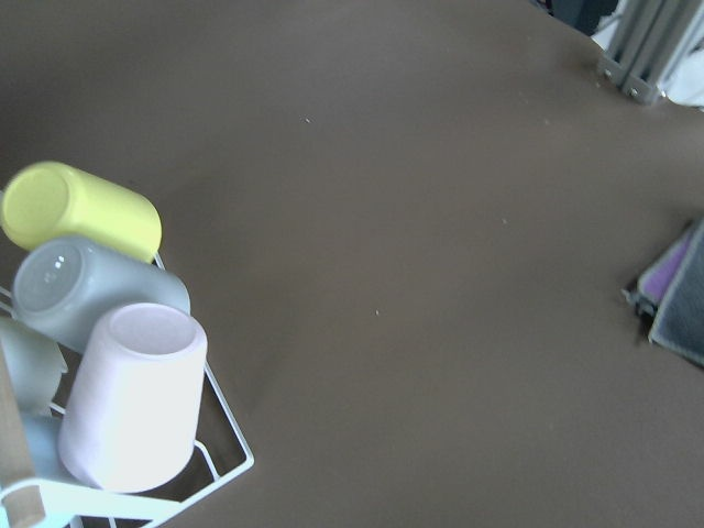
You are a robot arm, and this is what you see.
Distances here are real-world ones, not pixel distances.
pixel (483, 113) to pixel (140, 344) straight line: 40.3cm
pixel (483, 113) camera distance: 51.2cm
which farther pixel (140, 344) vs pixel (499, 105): pixel (499, 105)
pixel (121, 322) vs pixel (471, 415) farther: pixel (471, 415)
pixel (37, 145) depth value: 55.4cm
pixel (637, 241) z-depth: 43.0cm
